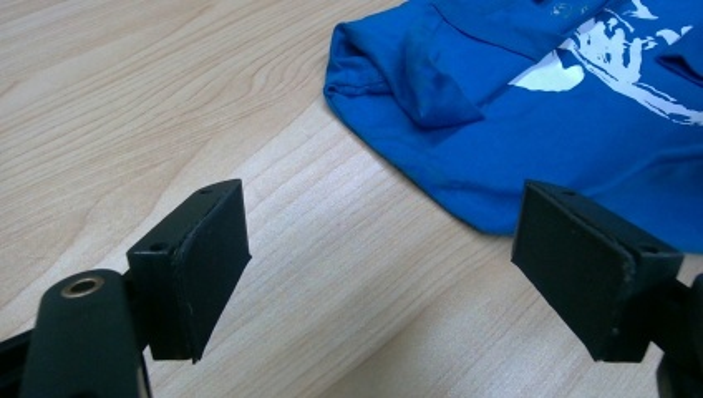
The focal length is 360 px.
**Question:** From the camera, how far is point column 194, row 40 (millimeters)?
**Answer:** Looks like 210 mm.

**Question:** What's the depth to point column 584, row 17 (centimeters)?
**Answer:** 22.1 cm, roughly.

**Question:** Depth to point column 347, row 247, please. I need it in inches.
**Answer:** Maybe 5.9 in.

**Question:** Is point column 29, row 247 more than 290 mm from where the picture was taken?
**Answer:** no

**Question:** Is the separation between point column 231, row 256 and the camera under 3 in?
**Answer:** no

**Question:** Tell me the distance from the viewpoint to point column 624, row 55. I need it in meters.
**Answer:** That's 0.214 m.

